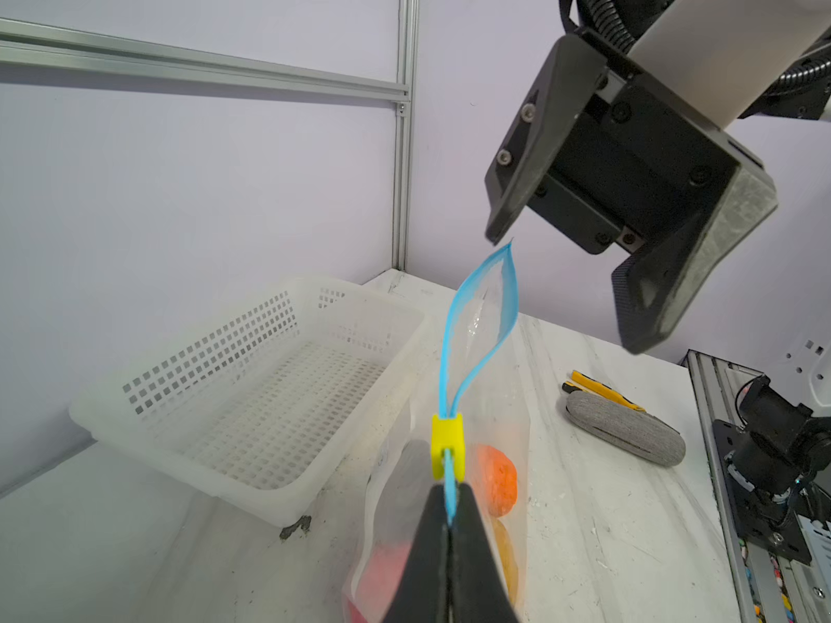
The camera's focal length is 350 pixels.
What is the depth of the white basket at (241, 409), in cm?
46.9
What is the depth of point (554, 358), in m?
0.675
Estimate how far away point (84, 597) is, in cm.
30.1
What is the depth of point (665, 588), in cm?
35.9
